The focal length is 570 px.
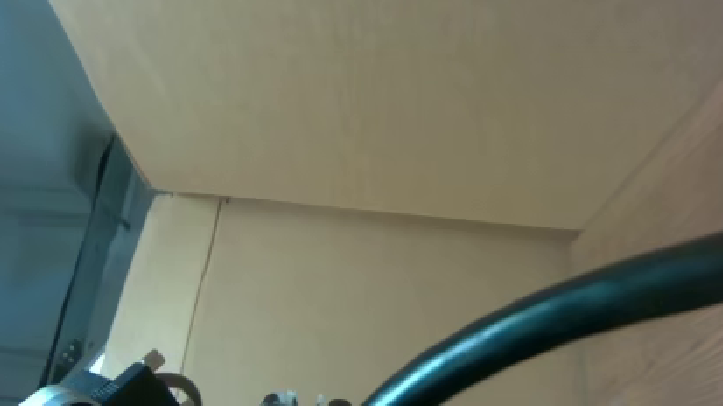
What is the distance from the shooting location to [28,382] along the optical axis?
4077 mm

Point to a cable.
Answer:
(606, 284)

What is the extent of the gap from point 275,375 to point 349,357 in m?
0.129

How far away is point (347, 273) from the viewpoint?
105.0 centimetres

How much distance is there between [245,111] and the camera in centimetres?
76.9

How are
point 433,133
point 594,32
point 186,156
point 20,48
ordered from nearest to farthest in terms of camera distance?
point 594,32 < point 433,133 < point 186,156 < point 20,48

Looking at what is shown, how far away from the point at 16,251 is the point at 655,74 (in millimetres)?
4402

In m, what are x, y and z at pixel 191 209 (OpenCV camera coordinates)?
(-0.349, 0.012, 1.143)

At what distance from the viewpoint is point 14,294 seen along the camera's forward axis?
398.5 centimetres

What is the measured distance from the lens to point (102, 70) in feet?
2.387

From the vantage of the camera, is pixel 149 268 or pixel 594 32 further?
pixel 149 268

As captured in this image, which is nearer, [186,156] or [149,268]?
[186,156]

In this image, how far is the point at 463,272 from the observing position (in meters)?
1.060

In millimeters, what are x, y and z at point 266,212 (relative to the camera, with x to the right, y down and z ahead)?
(-188, 19, 1113)

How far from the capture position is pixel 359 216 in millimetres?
1113

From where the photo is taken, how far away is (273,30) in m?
0.629

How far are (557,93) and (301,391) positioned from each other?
60.5cm

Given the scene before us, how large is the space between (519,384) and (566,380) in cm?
8.1
